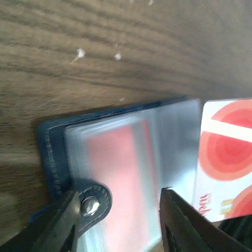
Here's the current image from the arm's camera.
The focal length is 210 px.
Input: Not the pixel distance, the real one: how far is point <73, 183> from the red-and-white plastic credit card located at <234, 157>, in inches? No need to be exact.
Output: 4 inches.
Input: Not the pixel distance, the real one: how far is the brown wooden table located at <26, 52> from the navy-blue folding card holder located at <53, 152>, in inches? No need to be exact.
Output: 2 inches.
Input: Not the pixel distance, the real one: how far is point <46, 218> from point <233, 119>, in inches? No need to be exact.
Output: 4 inches.
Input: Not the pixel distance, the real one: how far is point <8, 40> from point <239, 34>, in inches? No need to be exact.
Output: 18 inches.
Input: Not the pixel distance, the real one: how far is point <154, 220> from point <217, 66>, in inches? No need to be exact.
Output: 10 inches.
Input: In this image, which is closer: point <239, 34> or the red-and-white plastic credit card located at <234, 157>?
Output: The red-and-white plastic credit card located at <234, 157>.
